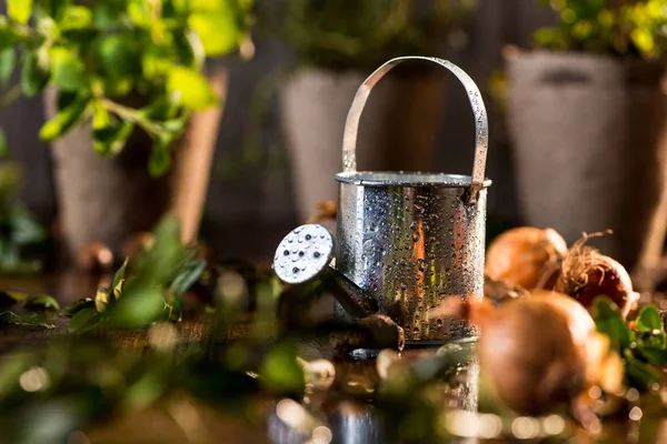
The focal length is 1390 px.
Measured from the camera, the onion near (541, 351) is fifty-two centimetres away.
Along the camera's viewing axis, the watering can near (400, 234) is sixty centimetres out.
As for the watering can handle near (378, 76) and the plant pot rim near (586, 67), the farther away is the plant pot rim.
The watering can rim near (407, 179) is at a depth of sixty-six centimetres.
The spot at pixel (616, 54) is at a depth of eighty-nine centimetres.
The segment joining the watering can near (400, 234) and the watering can rim near (407, 179) has a length of seven centimetres.
